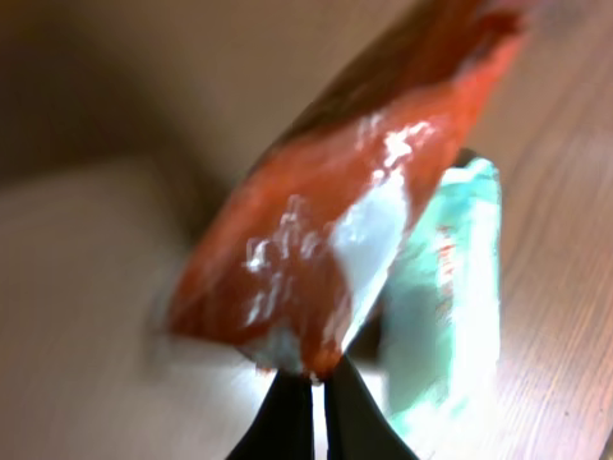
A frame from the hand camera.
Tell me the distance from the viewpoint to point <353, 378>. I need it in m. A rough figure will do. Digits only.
0.08
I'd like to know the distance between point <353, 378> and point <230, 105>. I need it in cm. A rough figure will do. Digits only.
13
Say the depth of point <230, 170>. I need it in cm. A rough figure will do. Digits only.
17
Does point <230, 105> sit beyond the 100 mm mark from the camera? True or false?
True
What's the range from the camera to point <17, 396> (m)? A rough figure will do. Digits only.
0.15
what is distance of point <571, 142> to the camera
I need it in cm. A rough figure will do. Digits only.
26
